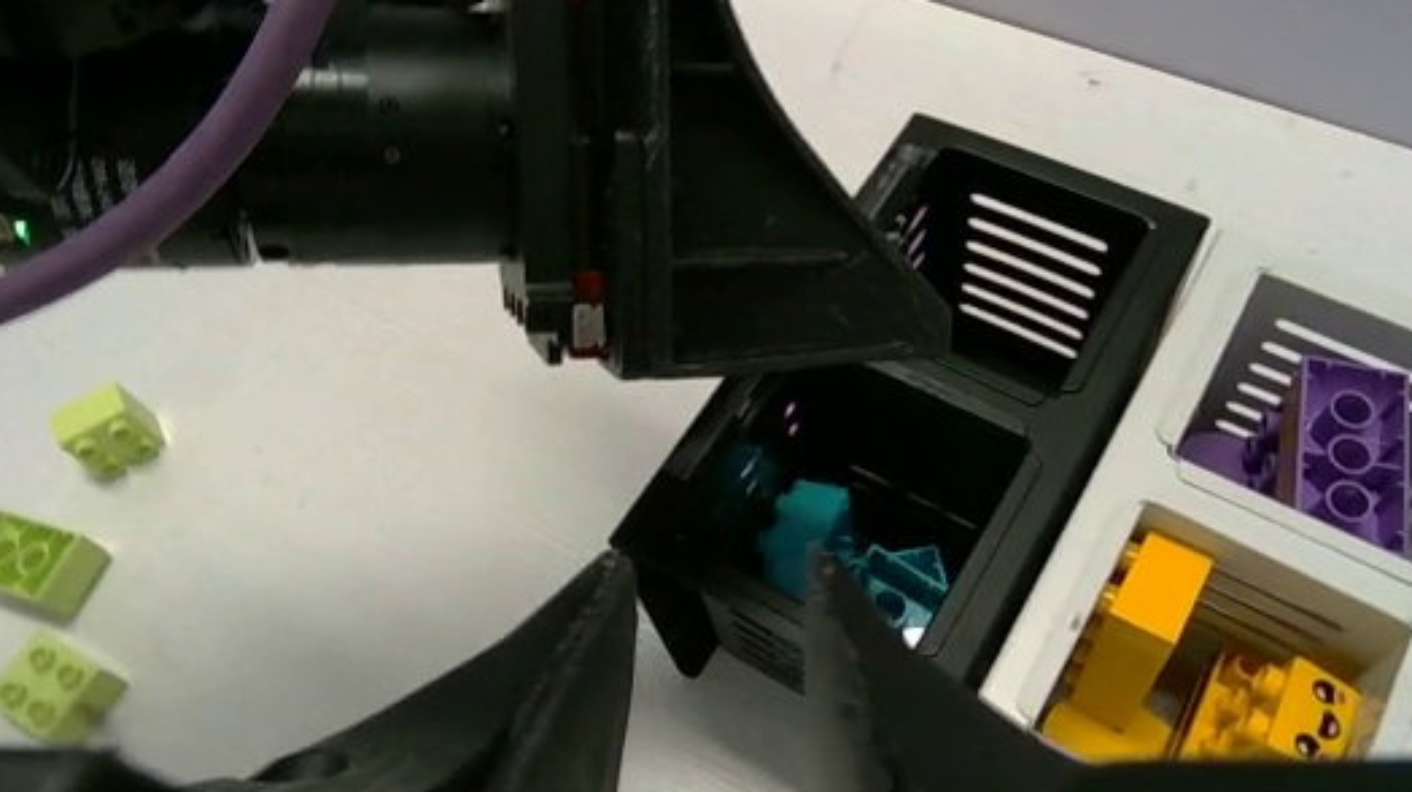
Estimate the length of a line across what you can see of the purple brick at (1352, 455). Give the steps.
True size ≈ 3.6 cm
Endpoints: (1284, 453), (1408, 458)
Size in pixels = √((1408 - 1284)² + (458 - 453)²) = 124 px
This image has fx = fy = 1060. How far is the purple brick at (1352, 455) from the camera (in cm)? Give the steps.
Distance from the camera = focal length · true size / size in pixels = 1060 · 3.6 / 124 = 30.8 cm
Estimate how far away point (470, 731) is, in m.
0.08
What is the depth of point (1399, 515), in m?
0.30
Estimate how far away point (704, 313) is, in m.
0.23
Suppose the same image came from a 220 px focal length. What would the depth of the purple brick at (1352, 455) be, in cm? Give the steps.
Distance from the camera = focal length · true size / size in pixels = 220 · 3.6 / 124 = 6.4 cm
